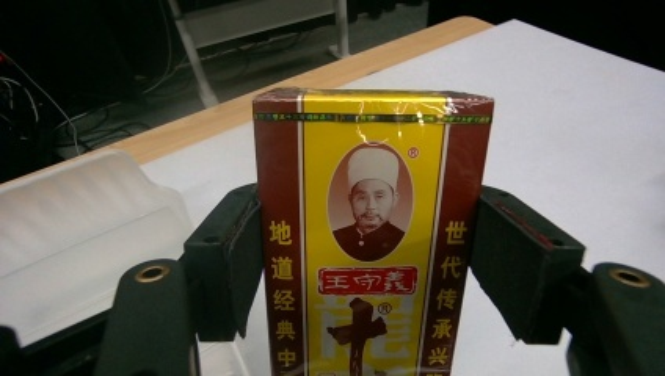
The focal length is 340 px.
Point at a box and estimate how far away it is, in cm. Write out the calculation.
Position in the image: (370, 154)
Endpoints: (262, 230), (471, 235)
Apparent size = sqrt((471 - 262)^2 + (235 - 230)^2) = 209 px
Physical size: about 5.4 cm
Distance from the camera = focal length * physical size / apparent size = 340 * 5.4 / 209 = 8.8 cm
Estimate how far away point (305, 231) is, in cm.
8.7
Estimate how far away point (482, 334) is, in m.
0.219
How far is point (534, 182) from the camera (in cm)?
30.0
